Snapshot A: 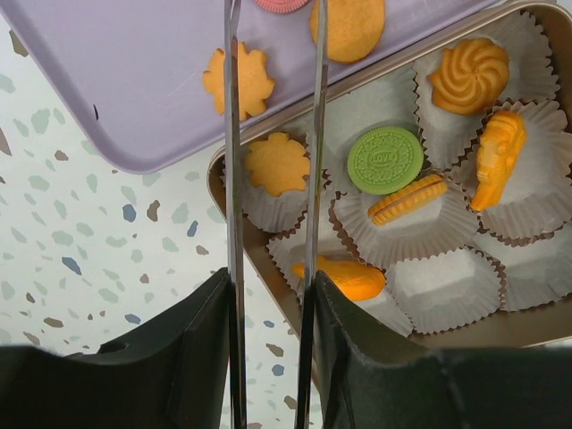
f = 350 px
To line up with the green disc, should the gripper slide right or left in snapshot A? right
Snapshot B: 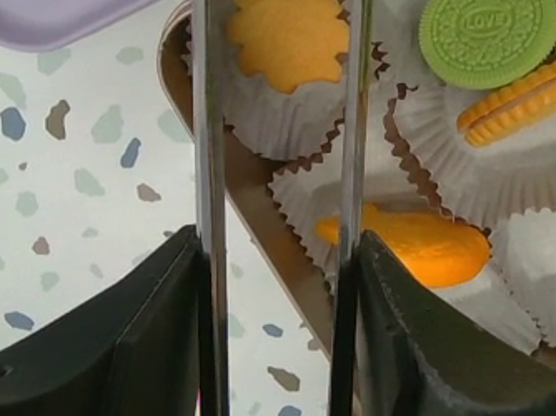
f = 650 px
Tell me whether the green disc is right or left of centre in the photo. right
